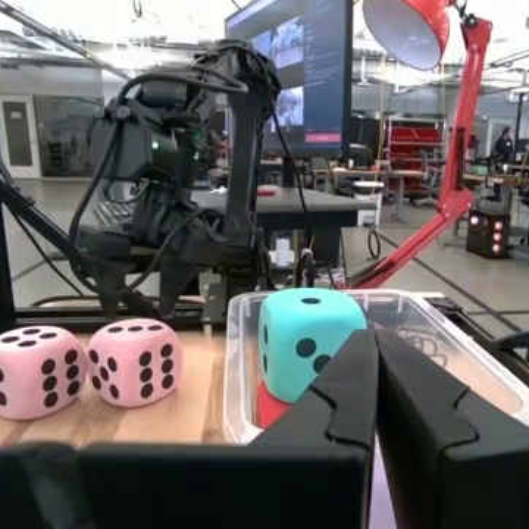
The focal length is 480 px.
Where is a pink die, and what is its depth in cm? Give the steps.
Location: (31, 359)
Edge pixels: (17, 330), (45, 415)
Apparent size = sqrt((45 - 17)^2 + (415 - 330)^2) = 89 px
Physical size: about 9.7 cm
Distance = focal length * physical size / apparent size = 480 * 9.7 / 89 = 52.3 cm
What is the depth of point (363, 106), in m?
5.733
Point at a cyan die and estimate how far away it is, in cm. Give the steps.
Location: (309, 316)
Edge pixels: (262, 368), (337, 291)
Apparent size = sqrt((337 - 262)^2 + (368 - 291)^2) = 107 px
Physical size: about 9.3 cm
Distance = focal length * physical size / apparent size = 480 * 9.3 / 107 = 41.7 cm
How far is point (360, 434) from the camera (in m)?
0.062
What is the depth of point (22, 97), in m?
5.117
